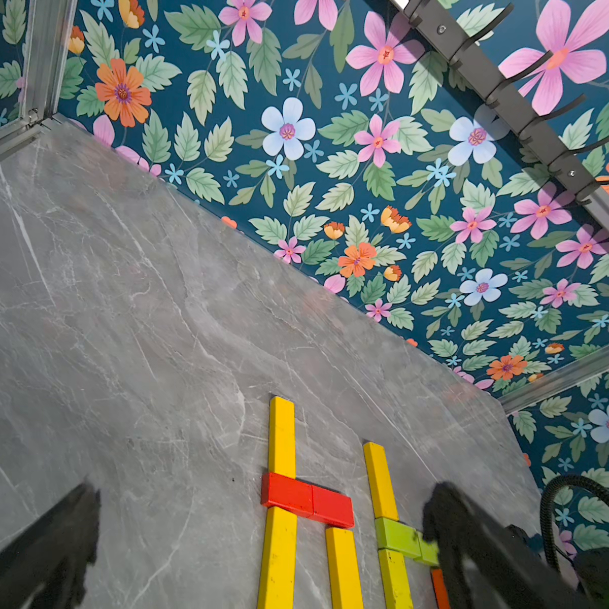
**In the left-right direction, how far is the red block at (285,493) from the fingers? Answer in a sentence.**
Centering the tool tip on the red block at (285,493) calls for a sideways translation of 0.015 m to the right.

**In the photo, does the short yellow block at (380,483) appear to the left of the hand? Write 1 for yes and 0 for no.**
0

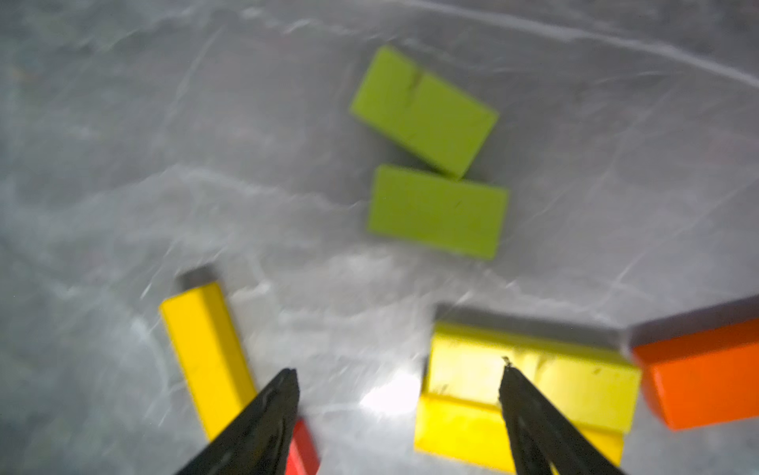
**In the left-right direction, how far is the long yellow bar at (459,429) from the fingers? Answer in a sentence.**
Centering the tool tip on the long yellow bar at (459,429) calls for a sideways translation of 0.035 m to the right.

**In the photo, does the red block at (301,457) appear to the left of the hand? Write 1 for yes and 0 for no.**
1

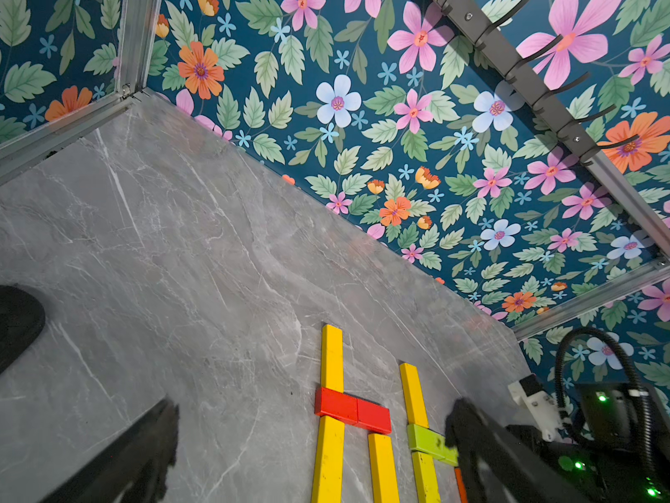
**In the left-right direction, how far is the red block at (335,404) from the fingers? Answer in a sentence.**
Centering the tool tip on the red block at (335,404) calls for a sideways translation of 0.018 m to the right.

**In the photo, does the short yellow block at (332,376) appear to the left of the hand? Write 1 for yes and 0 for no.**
0

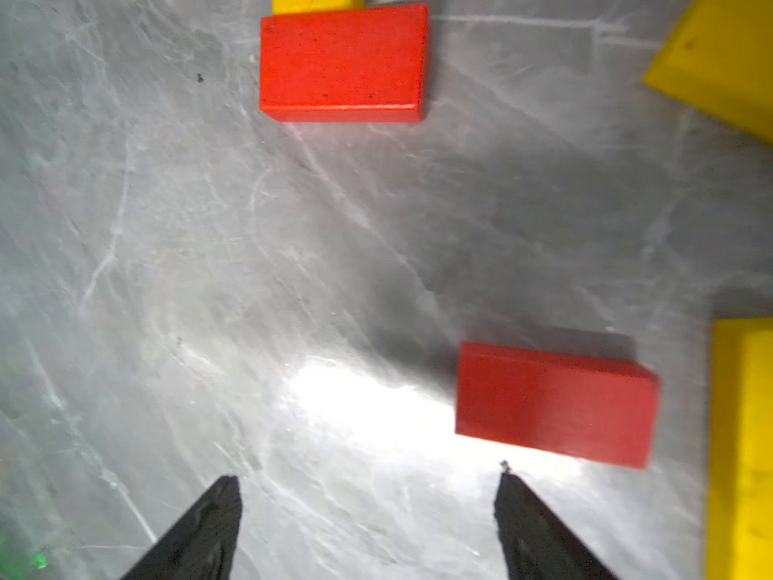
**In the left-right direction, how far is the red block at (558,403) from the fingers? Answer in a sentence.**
Centering the tool tip on the red block at (558,403) calls for a sideways translation of 0.067 m to the right.

